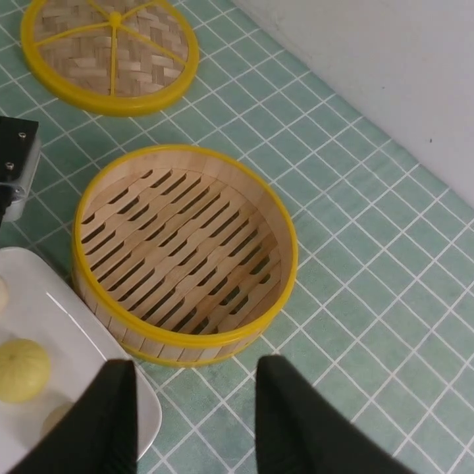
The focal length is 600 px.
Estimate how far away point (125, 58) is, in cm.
73.2
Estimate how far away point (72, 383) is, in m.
0.544
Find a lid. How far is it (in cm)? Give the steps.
Position in the image: (110, 48)
Edge pixels: (26, 57), (198, 57)
Apparent span = 198 − 26 = 172 px
Actual span ≈ 21.7 cm
Distance from the camera = focal length × actual span / apparent span = 600 × 21.7 / 172 = 75.7 cm
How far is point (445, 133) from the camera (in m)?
0.734
